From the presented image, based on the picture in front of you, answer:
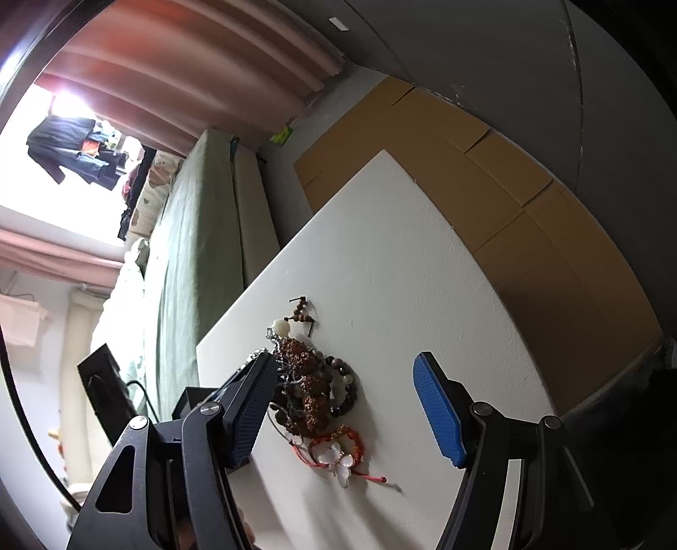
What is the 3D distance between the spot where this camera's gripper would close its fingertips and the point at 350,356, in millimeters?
76

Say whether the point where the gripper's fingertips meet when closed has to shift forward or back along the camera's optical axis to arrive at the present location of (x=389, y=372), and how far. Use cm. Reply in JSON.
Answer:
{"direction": "forward", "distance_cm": 4.8}

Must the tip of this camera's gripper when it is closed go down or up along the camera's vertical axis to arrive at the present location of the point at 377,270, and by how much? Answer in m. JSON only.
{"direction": "up", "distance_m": 0.052}

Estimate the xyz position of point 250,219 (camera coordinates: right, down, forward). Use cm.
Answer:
(-32.9, -25.8, 87.8)

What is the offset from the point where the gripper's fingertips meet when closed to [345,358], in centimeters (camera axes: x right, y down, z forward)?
(0.1, 1.8, 7.7)

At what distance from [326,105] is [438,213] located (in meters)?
1.381

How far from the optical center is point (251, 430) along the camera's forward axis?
7.9cm

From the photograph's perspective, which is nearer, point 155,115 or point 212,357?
point 212,357

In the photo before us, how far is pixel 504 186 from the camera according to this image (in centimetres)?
53.3

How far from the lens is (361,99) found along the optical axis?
98.9 centimetres

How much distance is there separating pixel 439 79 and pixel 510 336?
0.856 meters

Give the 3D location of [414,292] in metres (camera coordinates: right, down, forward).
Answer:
(0.050, 0.001, 0.177)

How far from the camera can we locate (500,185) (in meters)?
0.539

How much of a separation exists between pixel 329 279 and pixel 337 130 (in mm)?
1080

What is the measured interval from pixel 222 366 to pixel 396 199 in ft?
1.041

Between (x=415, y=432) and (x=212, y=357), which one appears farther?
(x=212, y=357)

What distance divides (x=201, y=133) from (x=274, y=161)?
49.9 cm

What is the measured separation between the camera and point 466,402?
0.077m

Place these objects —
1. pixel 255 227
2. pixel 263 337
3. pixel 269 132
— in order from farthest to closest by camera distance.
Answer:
pixel 269 132
pixel 255 227
pixel 263 337

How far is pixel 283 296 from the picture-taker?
0.276m

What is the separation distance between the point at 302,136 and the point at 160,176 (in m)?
0.983

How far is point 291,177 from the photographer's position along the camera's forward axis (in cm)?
118.8

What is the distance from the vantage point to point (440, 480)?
13.0 centimetres

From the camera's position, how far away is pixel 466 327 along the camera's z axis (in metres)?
0.146

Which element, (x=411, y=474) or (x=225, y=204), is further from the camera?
(x=225, y=204)

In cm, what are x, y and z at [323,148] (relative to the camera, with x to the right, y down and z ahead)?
(-8.7, -65.5, 107.7)

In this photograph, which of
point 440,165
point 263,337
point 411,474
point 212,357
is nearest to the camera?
point 411,474
